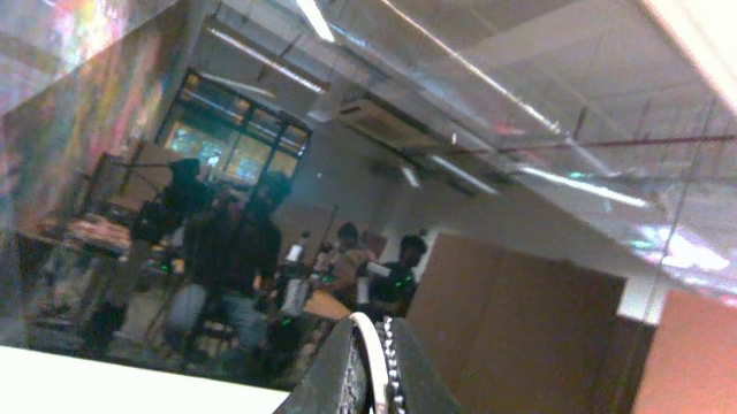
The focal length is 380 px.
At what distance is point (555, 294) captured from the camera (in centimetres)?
81.3

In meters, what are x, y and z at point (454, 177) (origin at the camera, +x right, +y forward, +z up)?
(0.156, 0.703, 0.056)

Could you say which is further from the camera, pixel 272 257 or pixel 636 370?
pixel 636 370

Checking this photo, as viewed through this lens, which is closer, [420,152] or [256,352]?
[256,352]

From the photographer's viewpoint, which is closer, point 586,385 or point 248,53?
point 248,53

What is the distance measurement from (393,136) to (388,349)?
58.8 centimetres

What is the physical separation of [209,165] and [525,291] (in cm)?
64.9

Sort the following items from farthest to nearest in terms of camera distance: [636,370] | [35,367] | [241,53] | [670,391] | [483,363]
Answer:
[636,370], [670,391], [483,363], [241,53], [35,367]

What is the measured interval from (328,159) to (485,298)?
0.41 meters

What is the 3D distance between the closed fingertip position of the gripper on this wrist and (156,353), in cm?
46.7

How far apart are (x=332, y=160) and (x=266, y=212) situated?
13.1 cm

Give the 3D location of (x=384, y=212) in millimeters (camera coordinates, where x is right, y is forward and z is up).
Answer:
(21, 629, -8)

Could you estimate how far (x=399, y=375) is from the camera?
2.60 inches

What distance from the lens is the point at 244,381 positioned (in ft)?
1.65

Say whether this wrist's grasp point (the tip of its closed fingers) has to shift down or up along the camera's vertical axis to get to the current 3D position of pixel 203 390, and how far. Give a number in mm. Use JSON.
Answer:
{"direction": "down", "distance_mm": 190}

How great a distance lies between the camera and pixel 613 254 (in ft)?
2.94

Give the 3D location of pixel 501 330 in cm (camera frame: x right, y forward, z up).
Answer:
(25.9, 74.3, -24.6)

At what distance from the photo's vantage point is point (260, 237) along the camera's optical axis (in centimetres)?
52.2

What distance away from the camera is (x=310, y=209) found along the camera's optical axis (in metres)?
0.56

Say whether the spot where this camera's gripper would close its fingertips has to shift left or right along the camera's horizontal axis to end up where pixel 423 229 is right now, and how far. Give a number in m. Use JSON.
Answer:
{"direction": "right", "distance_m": 0.093}

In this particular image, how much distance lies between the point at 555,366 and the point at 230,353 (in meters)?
0.68

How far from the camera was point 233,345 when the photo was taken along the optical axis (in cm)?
49.7

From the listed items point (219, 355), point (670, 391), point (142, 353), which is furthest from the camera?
point (670, 391)

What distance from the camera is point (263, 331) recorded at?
51.9 centimetres

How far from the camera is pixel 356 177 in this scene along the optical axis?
605 mm

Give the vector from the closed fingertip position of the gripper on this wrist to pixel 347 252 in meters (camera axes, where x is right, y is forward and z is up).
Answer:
(-0.037, 0.495, -0.037)

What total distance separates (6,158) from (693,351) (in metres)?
1.19
